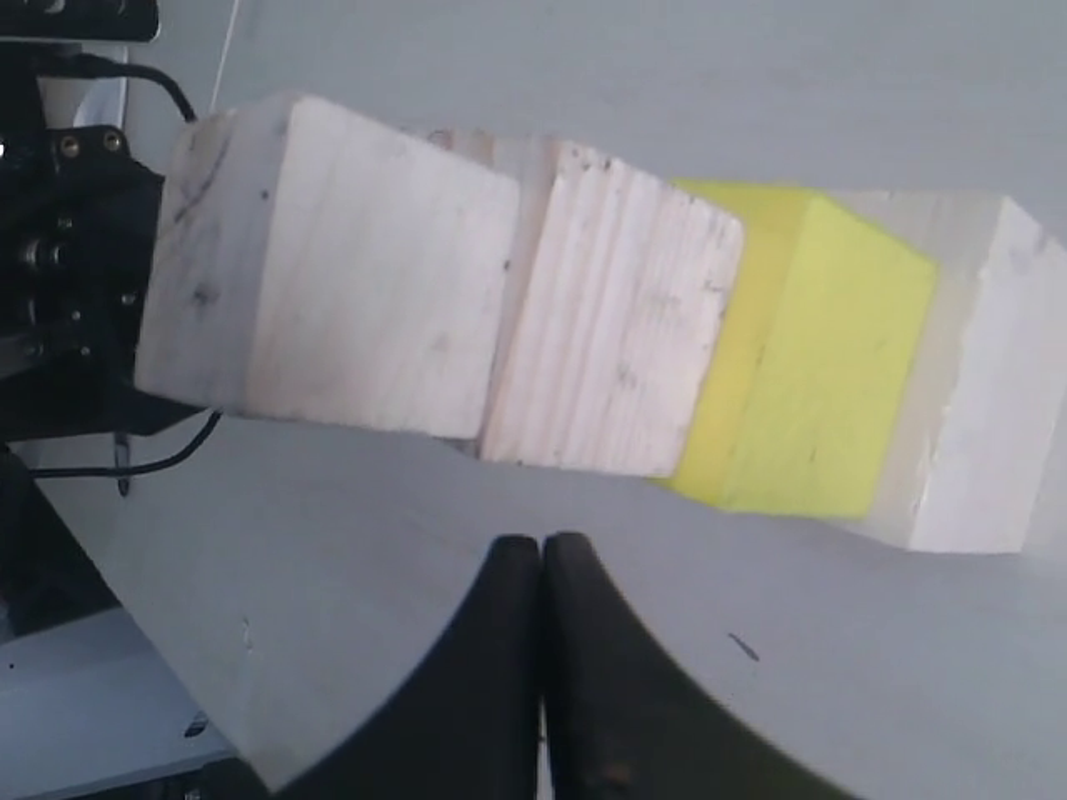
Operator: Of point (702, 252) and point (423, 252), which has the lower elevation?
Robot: point (702, 252)
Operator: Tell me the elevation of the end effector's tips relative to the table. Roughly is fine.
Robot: 179 mm
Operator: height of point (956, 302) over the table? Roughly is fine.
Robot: 77 mm
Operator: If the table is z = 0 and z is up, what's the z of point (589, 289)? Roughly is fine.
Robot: 176 mm
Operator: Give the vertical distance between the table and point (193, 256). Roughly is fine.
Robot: 225 mm
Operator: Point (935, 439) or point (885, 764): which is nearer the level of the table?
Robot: point (885, 764)
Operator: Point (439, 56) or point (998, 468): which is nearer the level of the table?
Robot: point (439, 56)
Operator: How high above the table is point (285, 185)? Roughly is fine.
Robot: 224 mm
